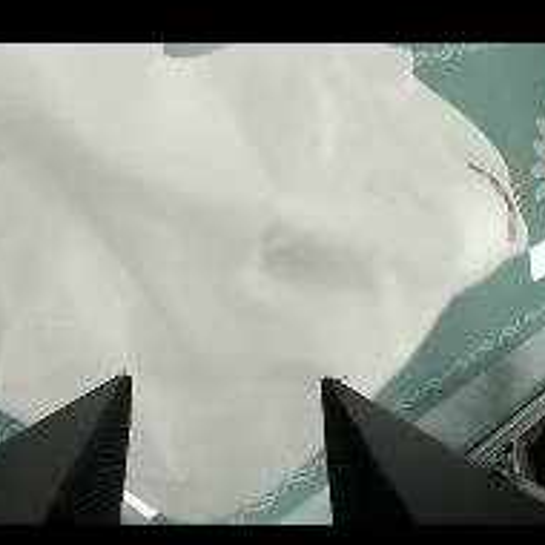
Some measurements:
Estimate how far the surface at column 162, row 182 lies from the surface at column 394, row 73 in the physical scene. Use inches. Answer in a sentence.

A string stretched from the surface at column 394, row 73 to the surface at column 162, row 182 would measure 7.7 inches.

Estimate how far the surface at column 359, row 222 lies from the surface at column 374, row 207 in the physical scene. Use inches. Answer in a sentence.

A string stretched from the surface at column 374, row 207 to the surface at column 359, row 222 would measure 0.6 inches.

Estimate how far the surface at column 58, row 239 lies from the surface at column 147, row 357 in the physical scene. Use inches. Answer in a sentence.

A string stretched from the surface at column 147, row 357 to the surface at column 58, row 239 would measure 3.0 inches.

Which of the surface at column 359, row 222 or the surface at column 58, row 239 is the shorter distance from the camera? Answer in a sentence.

Looking at the surface at column 359, row 222 and the surface at column 58, row 239, what sits nearer the lens is the surface at column 58, row 239.

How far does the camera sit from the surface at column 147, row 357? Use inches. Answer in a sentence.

The surface at column 147, row 357 sits 13.8 inches from the camera.

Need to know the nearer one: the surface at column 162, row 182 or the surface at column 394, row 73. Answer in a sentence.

Comparing the surface at column 162, row 182 and the surface at column 394, row 73, the smaller distance from the camera belongs to the surface at column 162, row 182.

